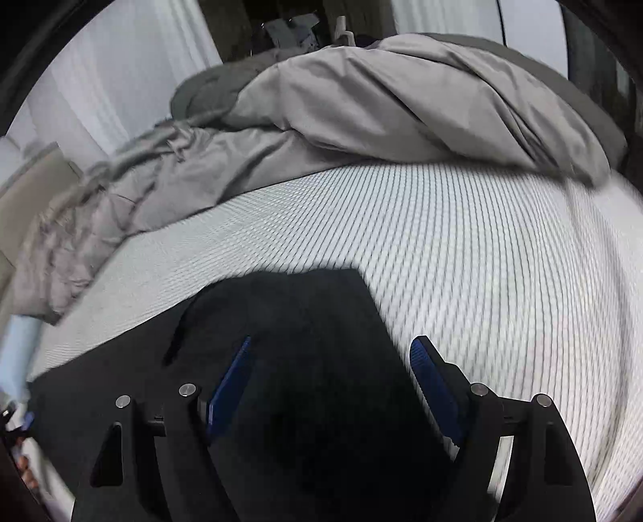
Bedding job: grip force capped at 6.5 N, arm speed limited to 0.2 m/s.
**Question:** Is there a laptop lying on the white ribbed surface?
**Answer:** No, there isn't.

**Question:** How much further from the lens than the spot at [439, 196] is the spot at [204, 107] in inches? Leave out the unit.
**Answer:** 4.3

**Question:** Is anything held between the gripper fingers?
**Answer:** Nothing gripped between them.

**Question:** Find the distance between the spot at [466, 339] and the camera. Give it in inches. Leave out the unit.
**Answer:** 6.1

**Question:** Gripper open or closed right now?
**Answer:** Open.

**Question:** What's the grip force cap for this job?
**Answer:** The grip force is capped at 6.5 N.

